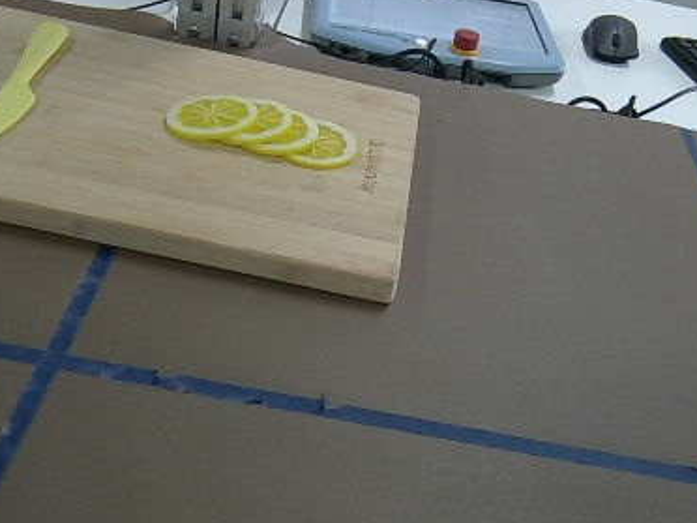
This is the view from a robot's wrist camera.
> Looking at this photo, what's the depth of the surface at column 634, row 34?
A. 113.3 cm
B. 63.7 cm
A. 113.3 cm
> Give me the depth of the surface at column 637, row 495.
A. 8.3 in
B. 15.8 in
B. 15.8 in
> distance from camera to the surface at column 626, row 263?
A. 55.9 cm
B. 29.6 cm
A. 55.9 cm
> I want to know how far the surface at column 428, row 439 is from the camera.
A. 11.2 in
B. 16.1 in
B. 16.1 in
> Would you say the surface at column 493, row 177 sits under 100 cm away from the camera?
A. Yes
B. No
A. Yes
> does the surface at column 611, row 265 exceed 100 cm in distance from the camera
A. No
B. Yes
A. No
